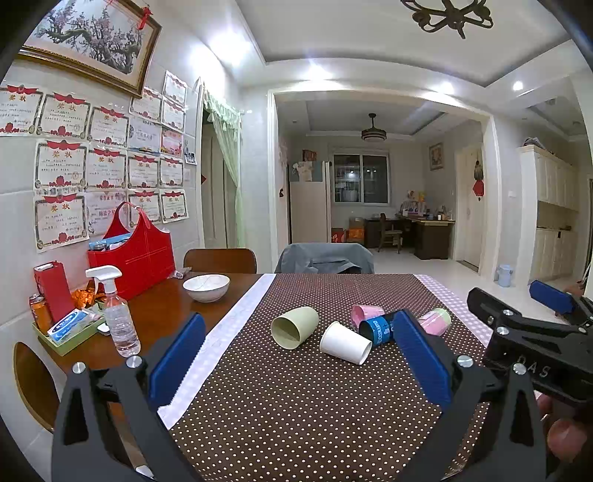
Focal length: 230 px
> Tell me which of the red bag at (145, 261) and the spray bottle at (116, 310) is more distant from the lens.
The red bag
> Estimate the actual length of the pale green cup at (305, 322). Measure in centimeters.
11.5 cm
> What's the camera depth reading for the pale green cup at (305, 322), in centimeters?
47.5 cm
